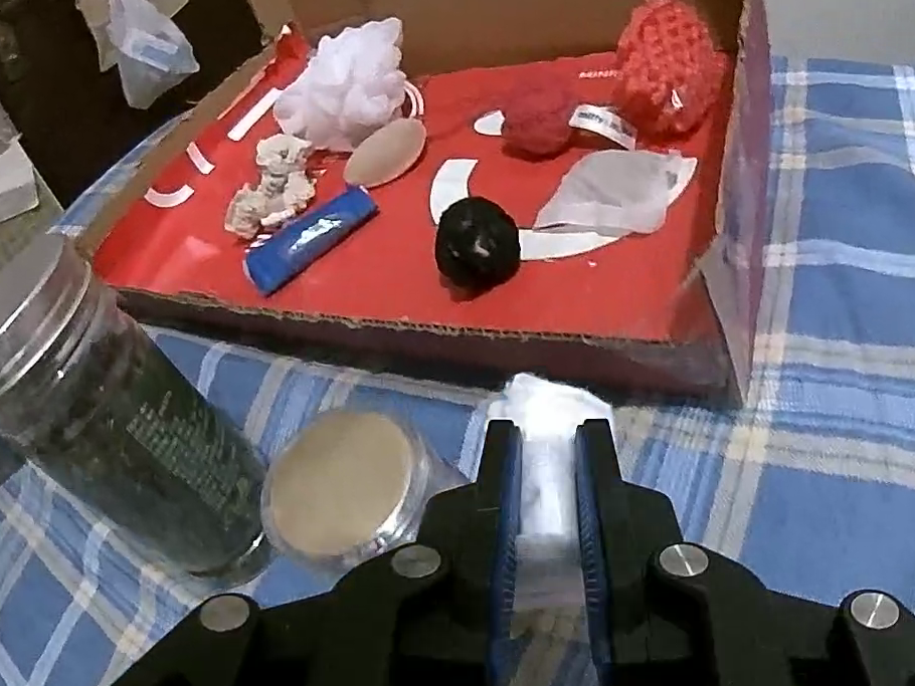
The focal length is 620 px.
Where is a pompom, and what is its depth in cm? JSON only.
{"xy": [481, 246], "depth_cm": 24.1}
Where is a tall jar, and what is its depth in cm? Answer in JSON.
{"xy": [117, 415], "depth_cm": 13.9}
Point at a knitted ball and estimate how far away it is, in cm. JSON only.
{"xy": [670, 68], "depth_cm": 28.1}
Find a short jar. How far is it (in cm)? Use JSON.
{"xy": [348, 490], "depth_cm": 11.5}
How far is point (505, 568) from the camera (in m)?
0.08
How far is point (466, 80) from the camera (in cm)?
42.0
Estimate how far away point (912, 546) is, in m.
0.14
